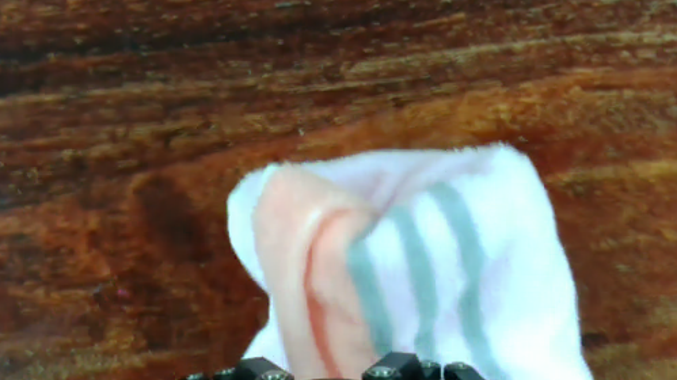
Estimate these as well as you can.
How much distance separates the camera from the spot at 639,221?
The camera depth at the spot at 639,221 is 32.1 cm.
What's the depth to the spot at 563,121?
Seen from the camera, the spot at 563,121 lies at a depth of 31.3 cm.
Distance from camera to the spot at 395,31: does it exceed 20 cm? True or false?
true
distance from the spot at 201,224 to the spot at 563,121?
The straight-line distance between the spot at 201,224 and the spot at 563,121 is 19.3 cm.
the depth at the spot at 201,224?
By my estimate, the spot at 201,224 is 32.1 cm from the camera.
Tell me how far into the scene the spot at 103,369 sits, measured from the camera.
The distance between the lens and the spot at 103,369 is 33.3 cm.
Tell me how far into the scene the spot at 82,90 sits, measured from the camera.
The spot at 82,90 has a depth from the camera of 31.1 cm.
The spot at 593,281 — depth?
The spot at 593,281 appears at a camera distance of 32.5 cm.
